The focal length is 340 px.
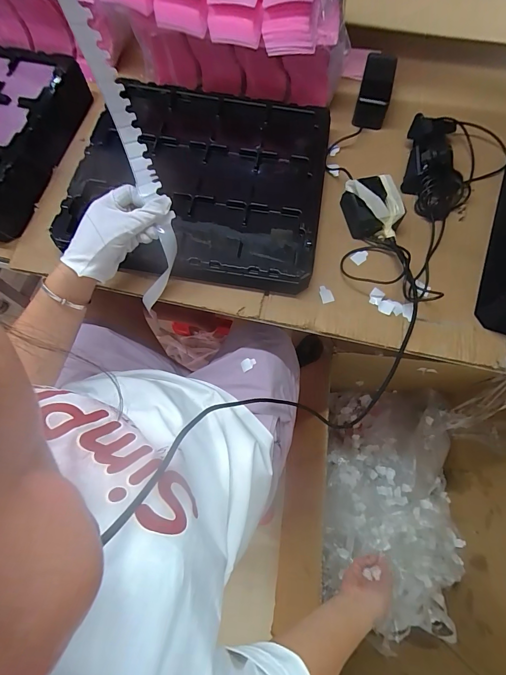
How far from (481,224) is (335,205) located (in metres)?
0.226

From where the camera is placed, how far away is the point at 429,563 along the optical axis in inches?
31.30

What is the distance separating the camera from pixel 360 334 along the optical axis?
18.43 inches

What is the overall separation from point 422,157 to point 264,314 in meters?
0.351

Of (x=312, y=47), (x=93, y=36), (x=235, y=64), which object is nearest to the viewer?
(x=93, y=36)

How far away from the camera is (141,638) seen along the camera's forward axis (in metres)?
0.183

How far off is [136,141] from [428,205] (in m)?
0.438

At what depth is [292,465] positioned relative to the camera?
2.563 ft

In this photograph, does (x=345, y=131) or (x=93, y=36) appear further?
(x=345, y=131)

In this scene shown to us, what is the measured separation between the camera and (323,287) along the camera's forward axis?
0.482 metres

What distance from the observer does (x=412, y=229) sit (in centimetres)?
52.4

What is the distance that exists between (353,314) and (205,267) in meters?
0.218

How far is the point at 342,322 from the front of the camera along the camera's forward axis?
472 mm

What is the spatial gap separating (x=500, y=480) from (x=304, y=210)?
0.703 metres

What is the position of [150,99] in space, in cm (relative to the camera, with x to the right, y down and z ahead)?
(-17.4, -40.3, 56.9)

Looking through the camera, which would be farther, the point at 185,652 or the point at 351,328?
the point at 351,328

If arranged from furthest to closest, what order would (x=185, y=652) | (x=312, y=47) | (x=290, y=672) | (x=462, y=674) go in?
(x=462, y=674)
(x=312, y=47)
(x=290, y=672)
(x=185, y=652)

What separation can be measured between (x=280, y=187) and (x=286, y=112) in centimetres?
14.0

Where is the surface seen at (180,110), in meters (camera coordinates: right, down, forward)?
(-0.121, -0.380, 0.563)

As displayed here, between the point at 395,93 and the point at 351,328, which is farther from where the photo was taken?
the point at 395,93

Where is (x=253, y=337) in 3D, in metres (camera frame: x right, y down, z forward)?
(0.001, 0.000, 0.568)

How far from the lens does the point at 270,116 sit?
21.78 inches

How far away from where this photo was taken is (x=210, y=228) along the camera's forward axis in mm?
491
